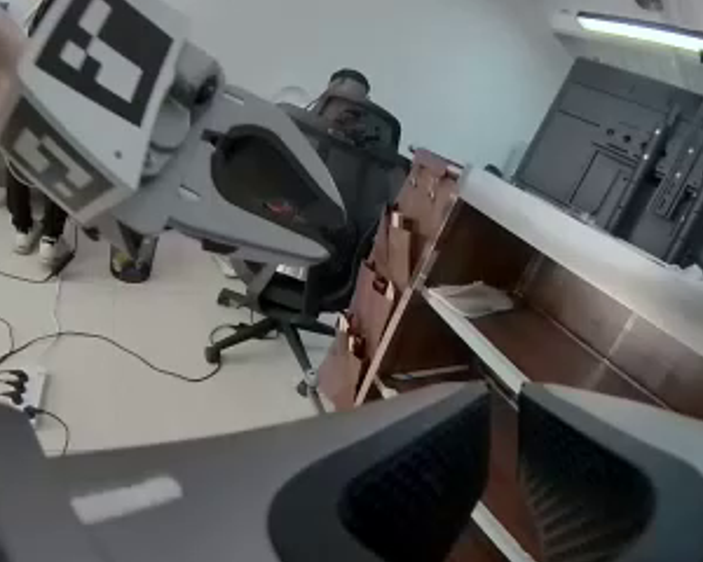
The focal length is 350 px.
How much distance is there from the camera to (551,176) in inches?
43.50

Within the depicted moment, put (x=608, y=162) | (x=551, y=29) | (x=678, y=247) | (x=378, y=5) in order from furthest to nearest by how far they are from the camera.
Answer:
(x=551, y=29), (x=378, y=5), (x=608, y=162), (x=678, y=247)

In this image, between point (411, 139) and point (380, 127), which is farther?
point (411, 139)

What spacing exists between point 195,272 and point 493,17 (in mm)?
2803

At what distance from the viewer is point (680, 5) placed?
1218 mm

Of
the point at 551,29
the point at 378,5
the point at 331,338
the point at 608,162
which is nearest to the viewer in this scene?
the point at 608,162

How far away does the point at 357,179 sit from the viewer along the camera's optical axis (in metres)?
1.124

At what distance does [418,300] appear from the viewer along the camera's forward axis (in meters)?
0.868

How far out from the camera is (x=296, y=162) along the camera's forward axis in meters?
0.235

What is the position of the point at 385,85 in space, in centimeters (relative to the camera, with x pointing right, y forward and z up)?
(15.7, 229.9, 135.1)

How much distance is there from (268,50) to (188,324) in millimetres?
1556

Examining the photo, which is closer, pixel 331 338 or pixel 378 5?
pixel 331 338

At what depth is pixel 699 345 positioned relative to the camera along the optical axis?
30.7 cm

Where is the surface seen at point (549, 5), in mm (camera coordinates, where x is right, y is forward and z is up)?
(1628, 2309, 2583)

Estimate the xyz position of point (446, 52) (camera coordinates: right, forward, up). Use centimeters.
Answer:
(60.0, 229.9, 172.7)

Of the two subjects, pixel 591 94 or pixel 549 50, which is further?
pixel 549 50

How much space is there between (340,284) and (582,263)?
87.5cm

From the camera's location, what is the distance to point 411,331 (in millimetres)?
928

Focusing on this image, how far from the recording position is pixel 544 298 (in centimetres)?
94.9

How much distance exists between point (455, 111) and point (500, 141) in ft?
1.956

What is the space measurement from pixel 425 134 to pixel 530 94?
1.247 metres

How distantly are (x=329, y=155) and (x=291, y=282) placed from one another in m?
0.434

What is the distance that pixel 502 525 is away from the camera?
635 mm
